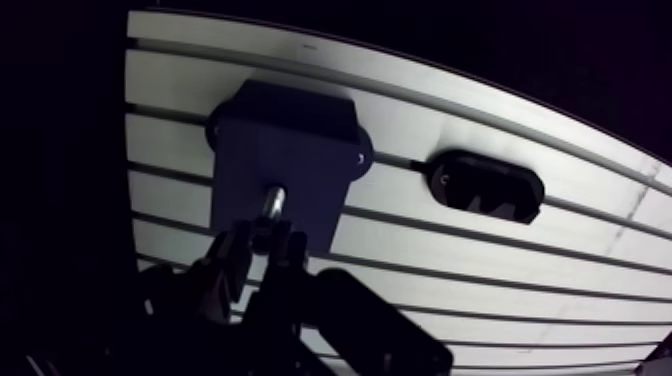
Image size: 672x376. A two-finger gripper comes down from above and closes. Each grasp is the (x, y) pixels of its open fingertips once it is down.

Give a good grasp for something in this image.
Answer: [[483, 223], [503, 140]]

